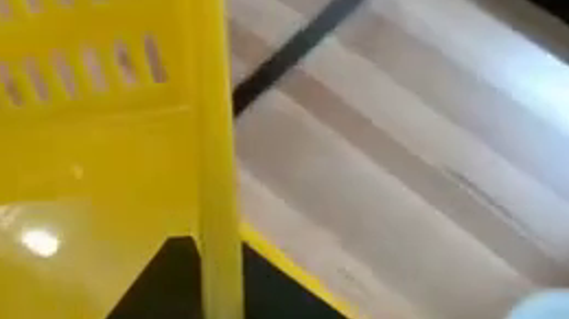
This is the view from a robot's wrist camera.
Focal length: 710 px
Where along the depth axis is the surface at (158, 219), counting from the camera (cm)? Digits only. 16.3
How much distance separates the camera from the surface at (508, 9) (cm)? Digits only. 39.1
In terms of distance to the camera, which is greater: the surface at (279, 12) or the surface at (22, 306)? surface at (279, 12)
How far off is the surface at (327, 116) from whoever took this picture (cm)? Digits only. 33.1
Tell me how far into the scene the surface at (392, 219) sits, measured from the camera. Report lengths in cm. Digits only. 31.2
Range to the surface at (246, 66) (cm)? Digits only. 33.5
